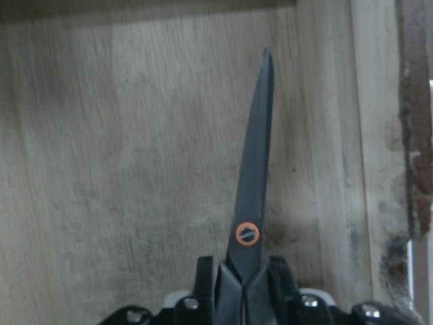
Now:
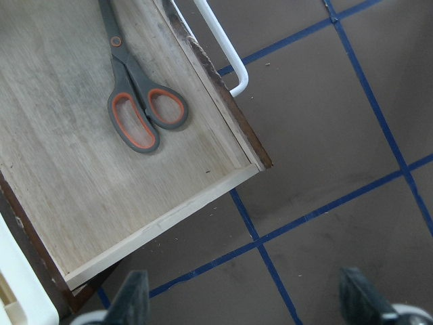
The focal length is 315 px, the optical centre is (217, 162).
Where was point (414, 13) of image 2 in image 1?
out of view
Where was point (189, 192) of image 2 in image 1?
out of view
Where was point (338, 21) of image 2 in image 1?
out of view
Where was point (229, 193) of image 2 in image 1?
out of view
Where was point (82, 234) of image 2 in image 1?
out of view
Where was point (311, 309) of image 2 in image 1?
out of view
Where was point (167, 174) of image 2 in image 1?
out of view
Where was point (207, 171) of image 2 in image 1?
out of view
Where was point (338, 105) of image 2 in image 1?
out of view
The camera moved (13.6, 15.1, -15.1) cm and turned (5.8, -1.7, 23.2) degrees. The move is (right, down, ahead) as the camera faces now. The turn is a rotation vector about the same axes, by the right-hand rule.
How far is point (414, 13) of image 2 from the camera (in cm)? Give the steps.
In image 1: out of view, so can't triangulate
Depth by eye: about 45.7 cm
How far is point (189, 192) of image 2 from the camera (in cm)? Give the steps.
In image 1: out of view, so can't triangulate
Depth by eye: about 33.0 cm
